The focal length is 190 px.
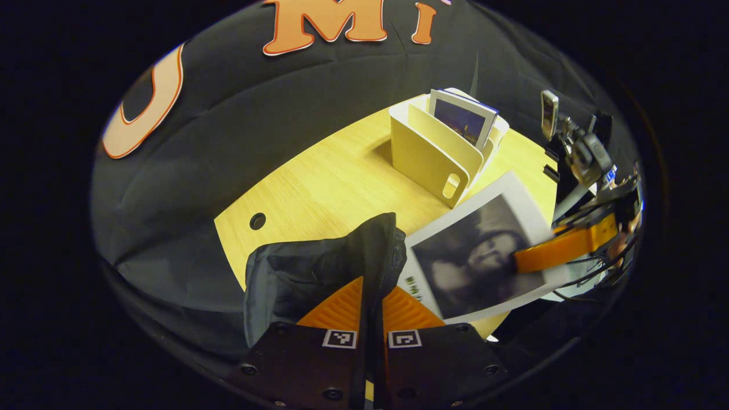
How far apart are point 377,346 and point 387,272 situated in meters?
0.07

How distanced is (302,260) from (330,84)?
1.716ft

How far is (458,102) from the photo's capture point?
0.31 m

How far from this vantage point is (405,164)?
0.46 metres

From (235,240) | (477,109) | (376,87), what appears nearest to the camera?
(477,109)

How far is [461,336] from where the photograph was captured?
54mm

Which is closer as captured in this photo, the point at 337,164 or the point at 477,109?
the point at 477,109

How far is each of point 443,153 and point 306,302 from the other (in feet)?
1.35

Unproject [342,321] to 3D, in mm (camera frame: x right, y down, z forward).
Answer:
(-12, 71, 80)

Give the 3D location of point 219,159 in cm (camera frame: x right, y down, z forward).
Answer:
(-38.1, -13.8, 36.2)

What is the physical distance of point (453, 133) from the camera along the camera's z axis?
35.2 cm

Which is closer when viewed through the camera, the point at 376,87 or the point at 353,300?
the point at 353,300

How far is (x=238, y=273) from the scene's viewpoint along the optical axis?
14.48 inches

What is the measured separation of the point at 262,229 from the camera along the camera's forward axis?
0.43 metres

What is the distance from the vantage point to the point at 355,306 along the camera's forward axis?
0.10 m

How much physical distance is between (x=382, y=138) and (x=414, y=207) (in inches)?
12.23

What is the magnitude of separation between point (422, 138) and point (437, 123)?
90mm

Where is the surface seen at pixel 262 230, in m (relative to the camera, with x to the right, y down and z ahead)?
(-0.270, 0.075, 0.434)

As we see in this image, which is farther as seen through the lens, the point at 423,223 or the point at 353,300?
the point at 423,223

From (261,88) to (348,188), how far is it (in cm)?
37.9

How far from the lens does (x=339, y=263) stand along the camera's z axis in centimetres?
32.2

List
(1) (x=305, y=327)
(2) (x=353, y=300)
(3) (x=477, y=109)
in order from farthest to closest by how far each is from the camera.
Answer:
1. (3) (x=477, y=109)
2. (2) (x=353, y=300)
3. (1) (x=305, y=327)

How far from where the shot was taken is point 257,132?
39.3 cm
